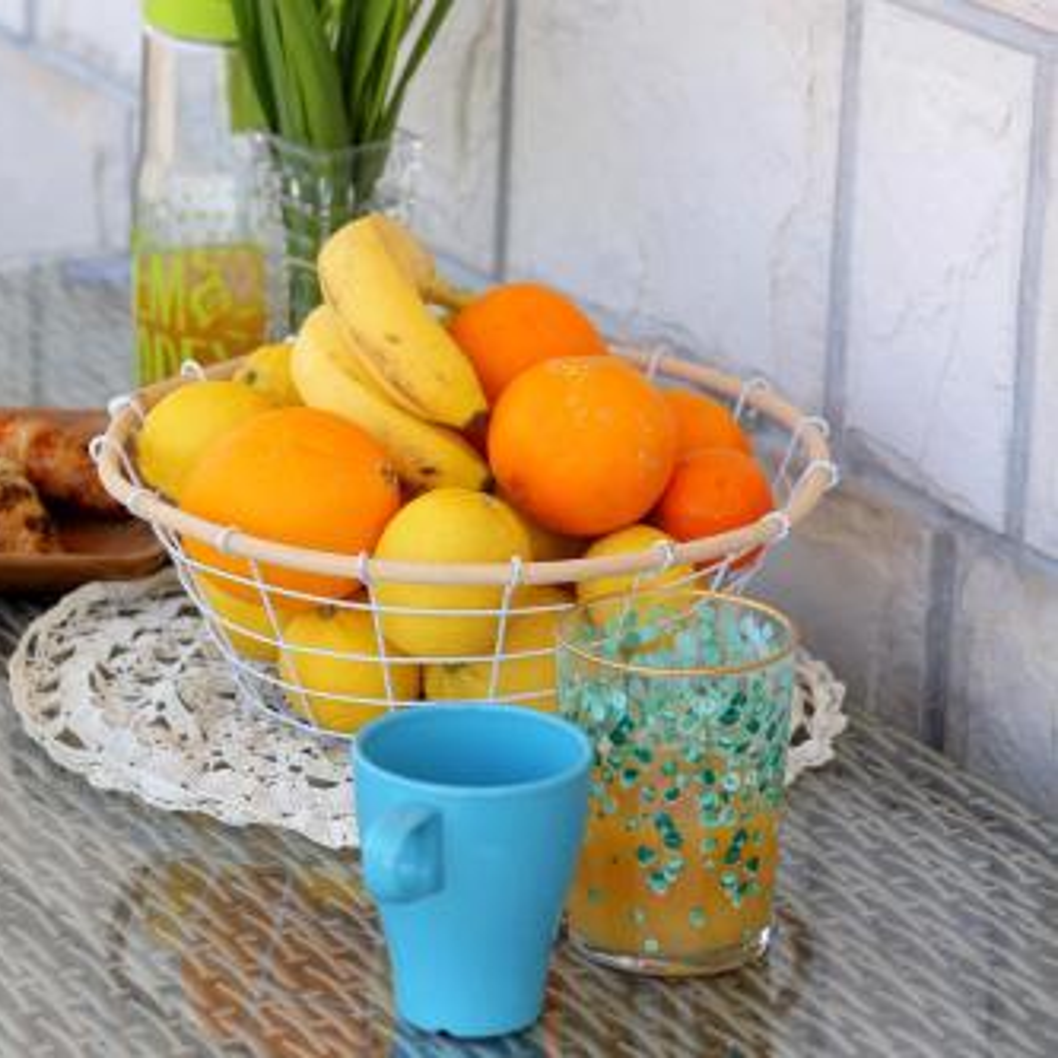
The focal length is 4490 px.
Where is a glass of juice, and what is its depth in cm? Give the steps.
Location: (678, 776)
Edges: (675, 973), (681, 589)
Size in the image = sqrt((681 - 675)^2 + (973 - 589)^2) = 384 px
Real size ≈ 14.4 cm
Depth = focal length * real size / size in the image = 4490 * 14.4 / 384 = 168.4 cm
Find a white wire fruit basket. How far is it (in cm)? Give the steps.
Location: (513, 579)
Edges: (201, 611), (837, 478)
Size in the image = sqrt((837 - 201)^2 + (611 - 478)^2) = 650 px
Real size ≈ 26.2 cm
Depth = focal length * real size / size in the image = 4490 * 26.2 / 650 = 181.0 cm
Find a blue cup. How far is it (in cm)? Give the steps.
Location: (471, 856)
Edges: (468, 1037), (471, 706)
Size in the image = sqrt((471 - 468)^2 + (1037 - 706)^2) = 331 px
Real size ≈ 12.0 cm
Depth = focal length * real size / size in the image = 4490 * 12.0 / 331 = 162.8 cm
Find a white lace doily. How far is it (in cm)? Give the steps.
Location: (208, 732)
Edges: (11, 694), (830, 757)
Size in the image = sqrt((830 - 11)^2 + (757 - 694)^2) = 821 px
Real size ≈ 34.3 cm
Depth = focal length * real size / size in the image = 4490 * 34.3 / 821 = 187.6 cm
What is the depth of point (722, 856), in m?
1.675
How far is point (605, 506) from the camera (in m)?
1.779
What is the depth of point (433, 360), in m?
1.823
